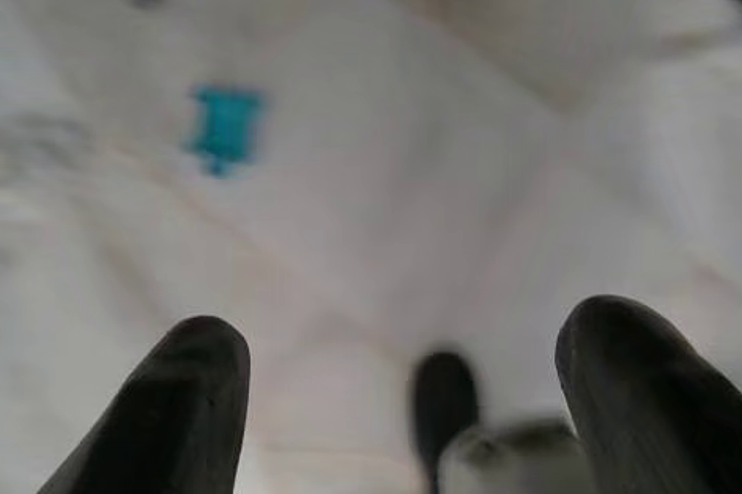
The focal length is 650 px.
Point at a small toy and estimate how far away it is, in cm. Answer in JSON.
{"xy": [224, 128], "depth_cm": 63.1}
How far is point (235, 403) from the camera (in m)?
0.094
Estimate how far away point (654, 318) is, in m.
0.092
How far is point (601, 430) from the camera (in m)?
0.085
